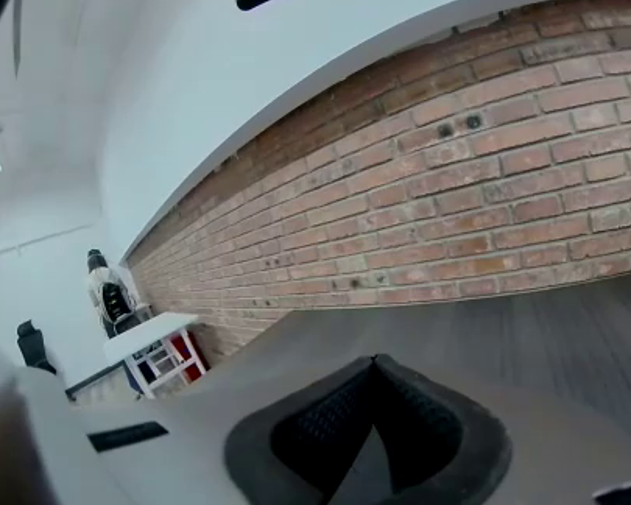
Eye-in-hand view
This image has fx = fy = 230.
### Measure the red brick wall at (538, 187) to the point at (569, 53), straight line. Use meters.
Looks like 0.329 m.

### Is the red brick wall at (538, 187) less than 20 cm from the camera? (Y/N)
N.

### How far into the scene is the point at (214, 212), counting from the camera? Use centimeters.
The point at (214, 212) sits about 116.4 cm away.

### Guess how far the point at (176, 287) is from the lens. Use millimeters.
1889 mm from the camera.

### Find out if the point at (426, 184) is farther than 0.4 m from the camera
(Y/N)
Y.

